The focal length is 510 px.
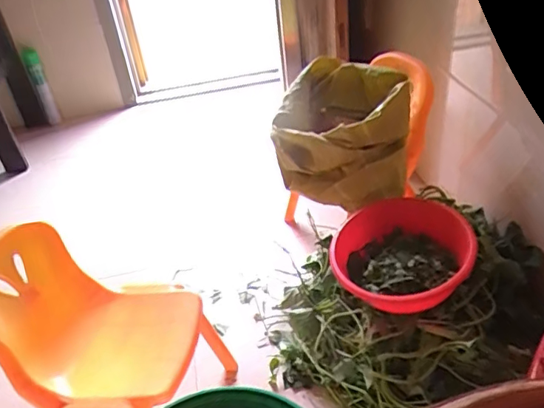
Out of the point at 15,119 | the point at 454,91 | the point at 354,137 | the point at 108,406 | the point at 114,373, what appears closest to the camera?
the point at 108,406

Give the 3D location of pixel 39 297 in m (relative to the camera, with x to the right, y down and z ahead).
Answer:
(-0.446, 0.179, 0.988)

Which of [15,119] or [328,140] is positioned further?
[15,119]

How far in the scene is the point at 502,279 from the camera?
1.20m

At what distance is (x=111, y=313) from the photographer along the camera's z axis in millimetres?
1058

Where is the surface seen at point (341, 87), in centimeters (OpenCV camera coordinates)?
(20.6, -34.7, 153.4)

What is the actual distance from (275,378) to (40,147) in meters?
1.90

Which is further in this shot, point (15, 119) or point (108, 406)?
point (15, 119)

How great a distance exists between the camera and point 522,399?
438 millimetres

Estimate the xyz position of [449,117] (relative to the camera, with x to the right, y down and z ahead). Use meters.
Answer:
(0.953, -0.467, 2.771)

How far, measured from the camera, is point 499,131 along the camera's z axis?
182.0 centimetres

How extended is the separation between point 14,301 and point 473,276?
36.40 inches

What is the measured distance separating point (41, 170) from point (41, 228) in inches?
60.21

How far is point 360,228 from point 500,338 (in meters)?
0.43

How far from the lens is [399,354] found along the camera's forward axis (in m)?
1.04

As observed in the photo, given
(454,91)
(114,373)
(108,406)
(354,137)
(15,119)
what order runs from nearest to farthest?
1. (108,406)
2. (114,373)
3. (354,137)
4. (15,119)
5. (454,91)

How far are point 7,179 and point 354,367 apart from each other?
1.74 metres

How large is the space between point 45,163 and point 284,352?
171.0cm

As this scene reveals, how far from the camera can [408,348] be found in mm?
1069

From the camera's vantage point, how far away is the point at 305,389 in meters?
1.17

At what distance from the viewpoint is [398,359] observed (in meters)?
1.05

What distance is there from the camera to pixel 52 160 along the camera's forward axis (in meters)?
2.46

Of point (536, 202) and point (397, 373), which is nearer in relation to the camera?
point (397, 373)
